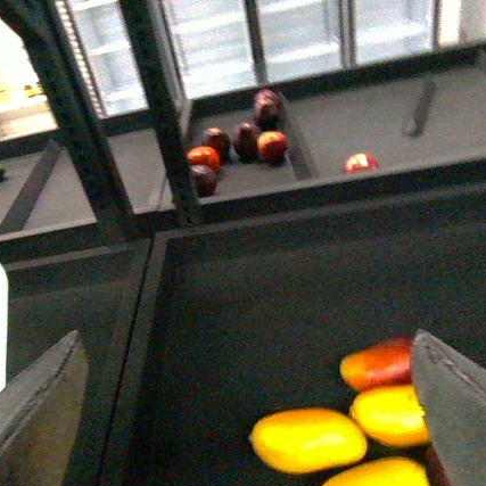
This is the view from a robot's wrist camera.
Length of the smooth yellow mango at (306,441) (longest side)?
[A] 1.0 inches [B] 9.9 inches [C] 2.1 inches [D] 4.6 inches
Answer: [D]
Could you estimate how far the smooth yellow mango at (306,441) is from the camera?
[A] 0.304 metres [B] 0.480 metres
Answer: [B]
